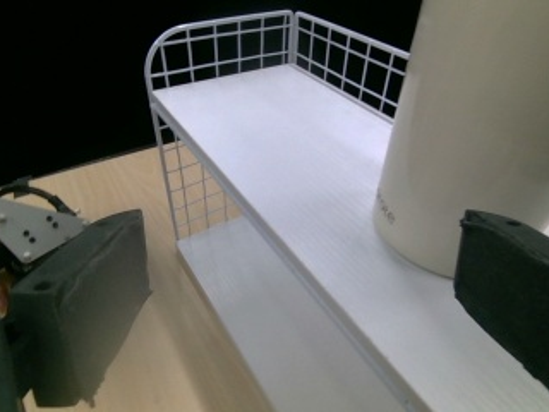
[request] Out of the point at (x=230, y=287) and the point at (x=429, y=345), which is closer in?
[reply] the point at (x=429, y=345)
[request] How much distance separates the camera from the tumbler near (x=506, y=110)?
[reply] 12.8 cm
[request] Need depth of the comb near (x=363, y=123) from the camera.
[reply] no comb visible
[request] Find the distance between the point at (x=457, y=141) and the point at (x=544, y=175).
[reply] 3.4 cm
